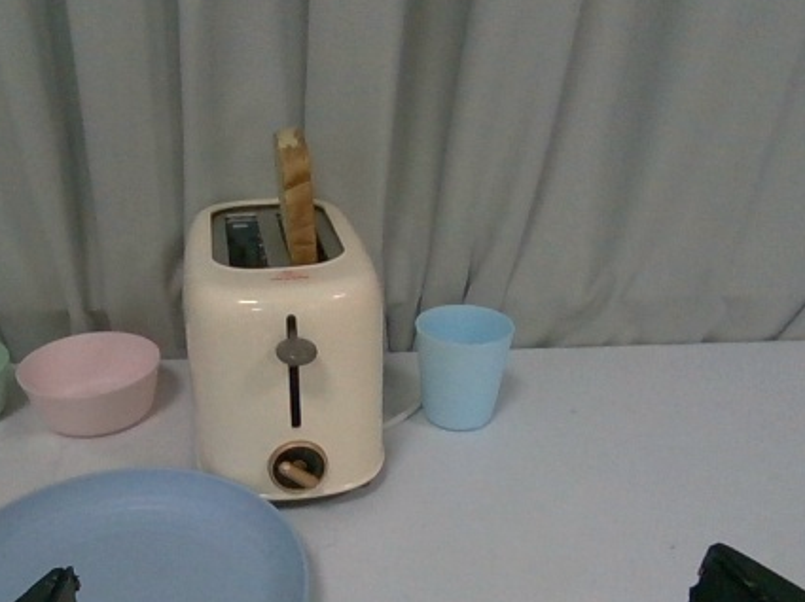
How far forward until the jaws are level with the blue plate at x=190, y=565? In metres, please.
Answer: Moving straight along its axis, the tool tip reaches the level of the blue plate at x=190, y=565 after 0.289 m.
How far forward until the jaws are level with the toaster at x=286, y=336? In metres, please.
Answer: Moving straight along its axis, the tool tip reaches the level of the toaster at x=286, y=336 after 0.343 m.
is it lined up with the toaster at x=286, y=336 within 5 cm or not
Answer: nope
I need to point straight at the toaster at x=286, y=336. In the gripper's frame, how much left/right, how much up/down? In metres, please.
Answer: To center the toaster at x=286, y=336 on the tool axis, the gripper moves 0.014 m to the left and 0.125 m down.
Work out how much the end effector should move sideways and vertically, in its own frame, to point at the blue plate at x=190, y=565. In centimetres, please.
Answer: The sideways and vertical offset from the gripper's axis to the blue plate at x=190, y=565 is 7.5 cm to the left and 26.1 cm down.
